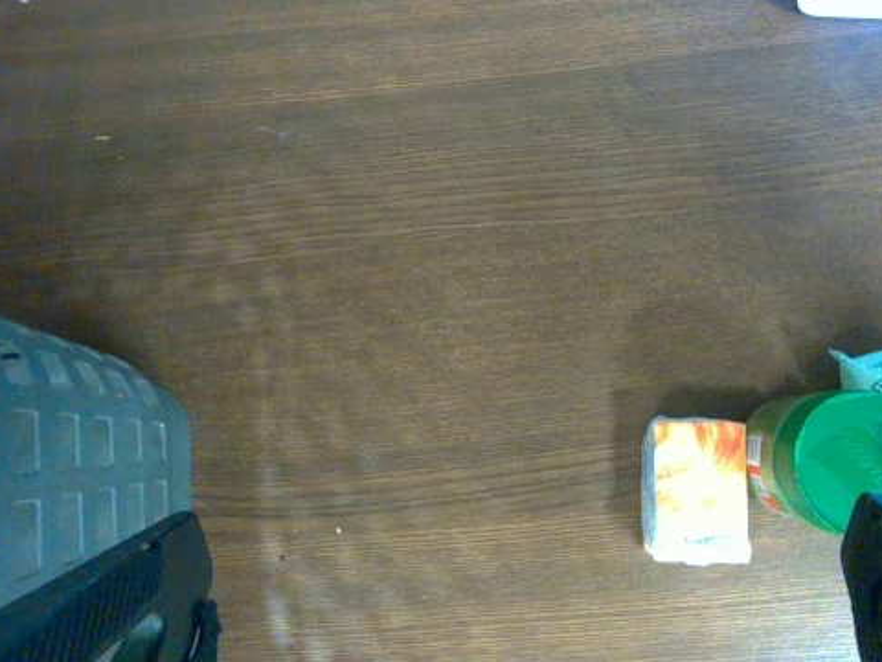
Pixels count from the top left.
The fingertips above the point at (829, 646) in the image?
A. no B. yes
B
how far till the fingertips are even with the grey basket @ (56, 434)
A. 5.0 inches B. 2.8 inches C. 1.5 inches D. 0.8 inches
A
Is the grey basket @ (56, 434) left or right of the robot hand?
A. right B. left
B
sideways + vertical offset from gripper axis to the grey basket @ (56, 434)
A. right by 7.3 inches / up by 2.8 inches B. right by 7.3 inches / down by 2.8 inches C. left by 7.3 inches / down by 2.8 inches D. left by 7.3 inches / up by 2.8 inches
C
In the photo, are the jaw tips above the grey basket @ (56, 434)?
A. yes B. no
B
